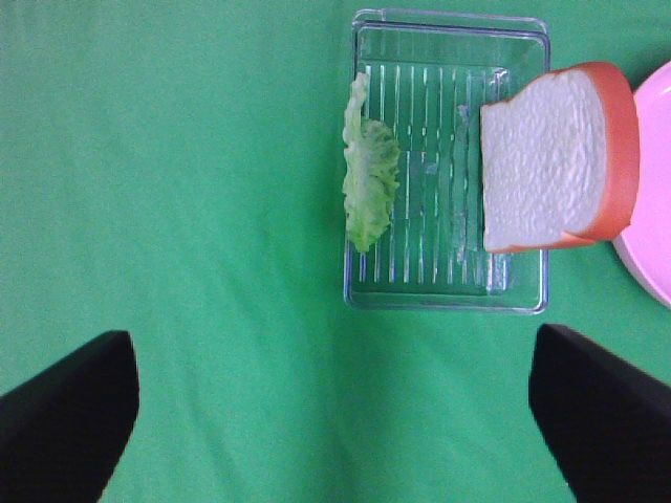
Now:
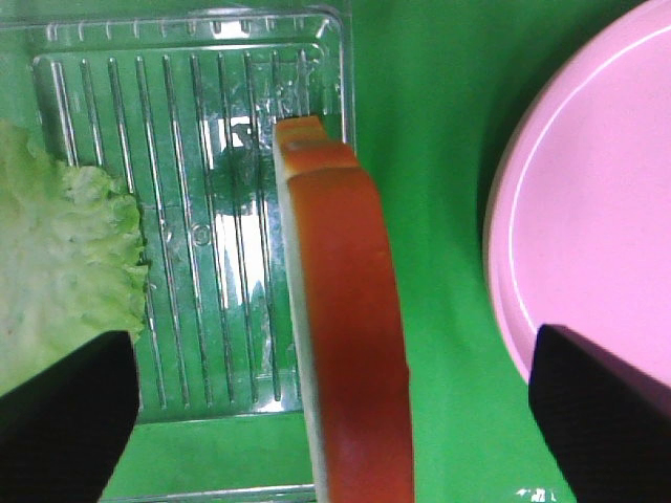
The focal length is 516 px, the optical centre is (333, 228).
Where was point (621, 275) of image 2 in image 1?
out of view
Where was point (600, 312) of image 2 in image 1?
[666, 240]
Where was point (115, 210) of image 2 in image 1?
[387, 147]
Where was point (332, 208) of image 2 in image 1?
[601, 69]
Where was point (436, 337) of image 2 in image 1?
[566, 251]
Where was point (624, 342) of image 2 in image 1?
out of view
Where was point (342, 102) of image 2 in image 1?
hidden
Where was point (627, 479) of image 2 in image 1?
on the gripper
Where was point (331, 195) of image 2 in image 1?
[598, 66]
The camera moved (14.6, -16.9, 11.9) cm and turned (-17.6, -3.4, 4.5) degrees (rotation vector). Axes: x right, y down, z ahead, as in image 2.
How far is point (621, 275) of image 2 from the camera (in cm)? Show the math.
In image 1: out of view, so can't triangulate
Depth ≈ 24.1 cm
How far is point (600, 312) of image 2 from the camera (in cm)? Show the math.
In image 1: (666, 240)
Lens distortion: small
With the camera's turn undone = (666, 240) rotated by (17.6, 3.4, -4.5) degrees = (723, 44)
Shift in y = 44 - 312 = -268 px
Pixels from centre = 44 - 228 = -184 px
Depth = (focal length × move down - pixels from centre × move ahead) / shift = (516 × (-16.9) - (-184) × 11.9) / (-268) = (-8720.4 - (-2189.6)) / (-268) = -6530.8 / (-268) = 24.4 cm
